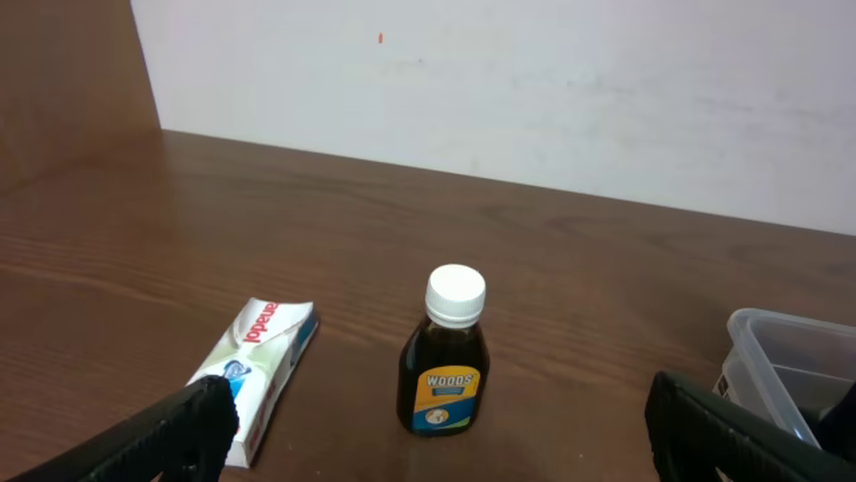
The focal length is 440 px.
Which way does the container at (789, 367) travel if it's shoved outward, away from the photo's middle, right or left? Format: JSON
=> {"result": "right"}
Which vertical line of a 3x3 composition grid lies closer to the container at (789, 367): left or right? Format: JSON
=> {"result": "right"}
Reading the photo right to left like a line of Arabic text, do you come to the white toothpaste box at (257, 352) before or after the photo's centre? Format: JSON
=> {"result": "after"}
